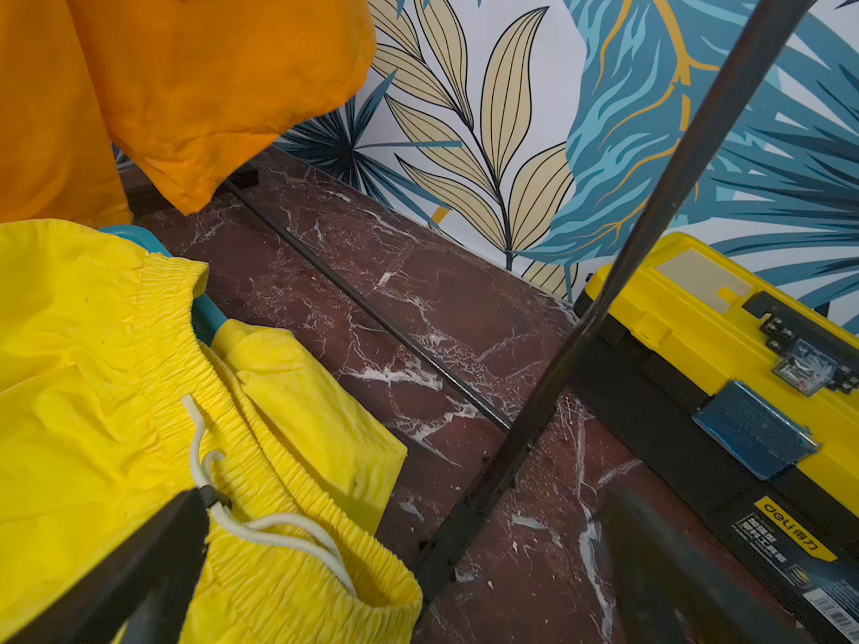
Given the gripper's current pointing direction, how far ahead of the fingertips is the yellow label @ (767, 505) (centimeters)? About 17.6 centimeters
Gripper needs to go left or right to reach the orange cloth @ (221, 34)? Left
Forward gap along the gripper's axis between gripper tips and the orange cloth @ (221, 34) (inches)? About 13.0 inches
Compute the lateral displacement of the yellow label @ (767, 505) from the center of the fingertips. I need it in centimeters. 32.4 centimeters to the right
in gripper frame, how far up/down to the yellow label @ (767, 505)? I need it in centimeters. 23.9 centimeters down
